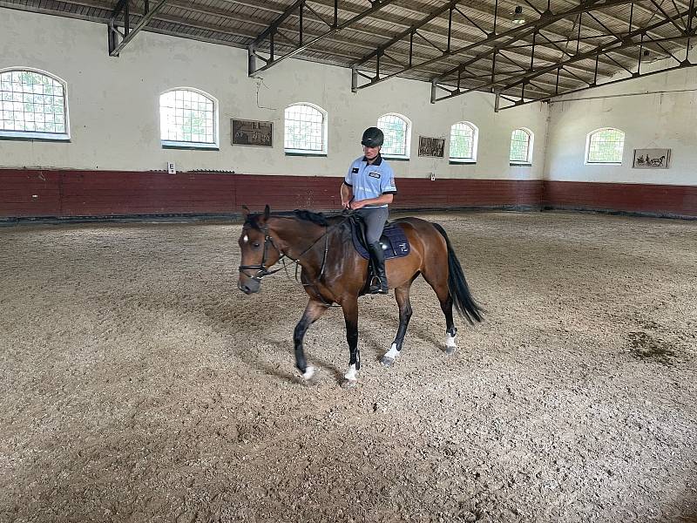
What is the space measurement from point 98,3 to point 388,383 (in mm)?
11752

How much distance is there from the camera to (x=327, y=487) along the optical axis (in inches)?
90.4

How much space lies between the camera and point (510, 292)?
626cm

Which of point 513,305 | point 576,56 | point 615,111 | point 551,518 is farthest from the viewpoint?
point 615,111

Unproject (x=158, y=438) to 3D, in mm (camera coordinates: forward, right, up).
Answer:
(2689, -1105, -1024)

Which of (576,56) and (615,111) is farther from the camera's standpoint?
(615,111)

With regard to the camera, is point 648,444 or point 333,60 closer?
point 648,444

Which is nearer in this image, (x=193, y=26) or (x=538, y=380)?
(x=538, y=380)

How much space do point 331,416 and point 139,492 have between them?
1192 mm

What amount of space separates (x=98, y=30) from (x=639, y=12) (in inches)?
608

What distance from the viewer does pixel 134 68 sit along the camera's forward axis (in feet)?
39.8

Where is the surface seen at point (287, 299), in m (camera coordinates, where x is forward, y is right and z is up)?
(5.80, -0.76, -0.47)

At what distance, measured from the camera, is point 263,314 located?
514 centimetres

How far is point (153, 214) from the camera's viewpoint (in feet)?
43.1

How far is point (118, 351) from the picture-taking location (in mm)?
3965

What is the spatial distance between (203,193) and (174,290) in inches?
332

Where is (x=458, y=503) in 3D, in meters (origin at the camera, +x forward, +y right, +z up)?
(2.21, 0.53, -1.15)

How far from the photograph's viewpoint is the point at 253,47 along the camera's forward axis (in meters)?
13.6

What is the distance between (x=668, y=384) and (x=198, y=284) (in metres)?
5.29

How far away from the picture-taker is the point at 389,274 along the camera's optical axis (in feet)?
12.3

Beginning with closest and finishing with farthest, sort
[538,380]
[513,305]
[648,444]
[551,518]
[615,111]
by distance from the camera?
[551,518], [648,444], [538,380], [513,305], [615,111]

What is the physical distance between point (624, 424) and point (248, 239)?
8.86 ft

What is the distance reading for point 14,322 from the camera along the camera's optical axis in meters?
4.55
